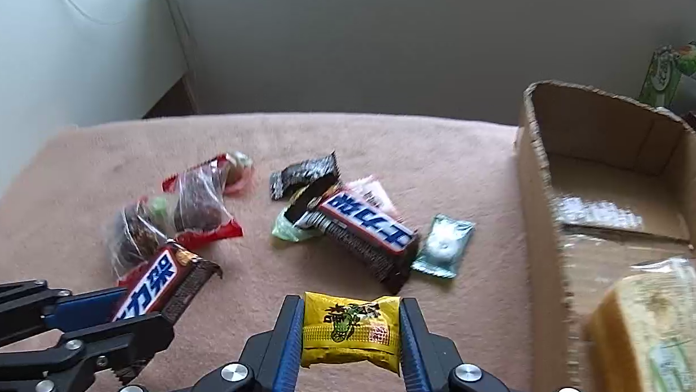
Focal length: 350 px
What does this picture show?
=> Robot grippers are over a pinkish surface scattered with wrapped snacks, one of them holding a yellow packet, with an open cardboard box holding a bread-like item on the right.
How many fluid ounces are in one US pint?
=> 16 fluid ounces
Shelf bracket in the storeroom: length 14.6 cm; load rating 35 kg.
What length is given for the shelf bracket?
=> The shelf bracket's length is given as 14.6 cm.
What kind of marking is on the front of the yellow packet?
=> Dark printed characters and a green picture
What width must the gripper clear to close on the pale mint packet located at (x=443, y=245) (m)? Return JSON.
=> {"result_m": 0.026}
